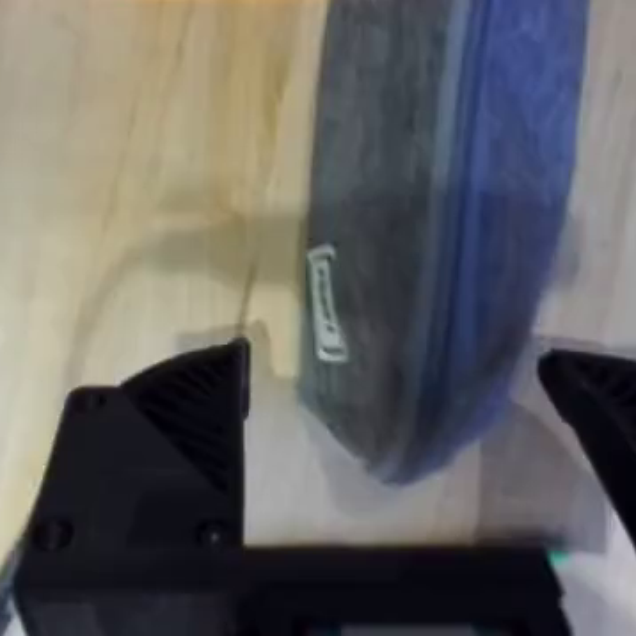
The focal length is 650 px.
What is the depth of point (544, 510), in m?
0.244
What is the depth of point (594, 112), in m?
0.245
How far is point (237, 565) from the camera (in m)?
0.107
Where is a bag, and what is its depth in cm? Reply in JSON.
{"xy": [443, 208], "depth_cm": 17.8}
